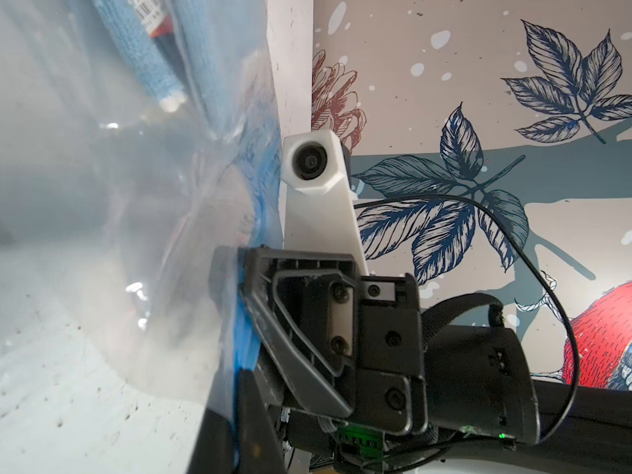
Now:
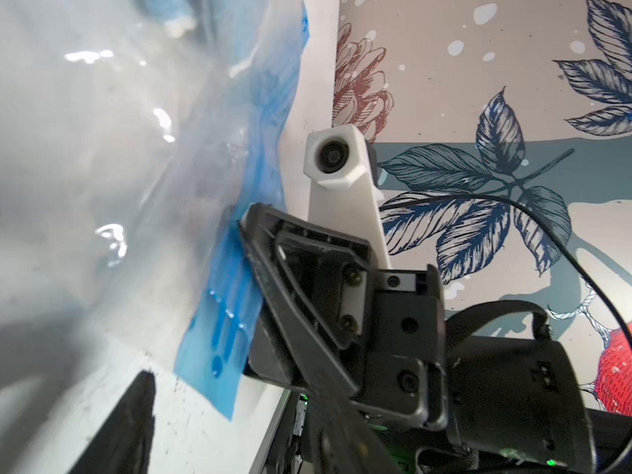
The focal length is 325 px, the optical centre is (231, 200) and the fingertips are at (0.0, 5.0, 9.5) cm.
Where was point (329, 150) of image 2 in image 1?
[306, 155]
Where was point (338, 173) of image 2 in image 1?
[316, 179]
